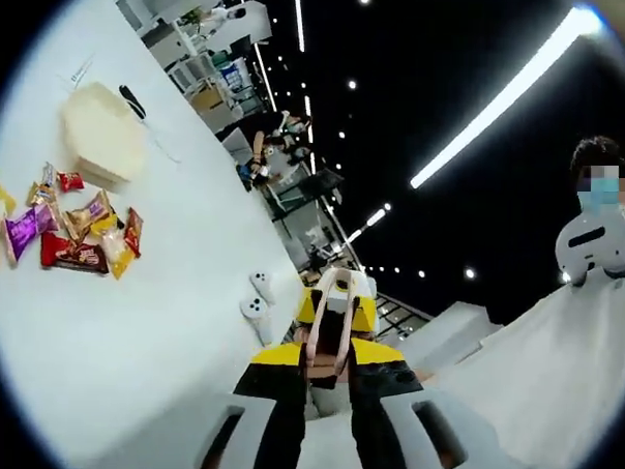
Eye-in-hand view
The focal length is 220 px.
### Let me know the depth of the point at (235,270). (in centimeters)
The point at (235,270) sits about 60.4cm away.

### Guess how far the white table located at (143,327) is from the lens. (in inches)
7.5in or so.

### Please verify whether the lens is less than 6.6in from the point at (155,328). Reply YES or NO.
NO

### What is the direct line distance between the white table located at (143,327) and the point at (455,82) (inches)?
About 110.4in apart.

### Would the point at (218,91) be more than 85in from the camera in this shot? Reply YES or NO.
YES

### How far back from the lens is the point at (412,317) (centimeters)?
453.1cm, roughly.

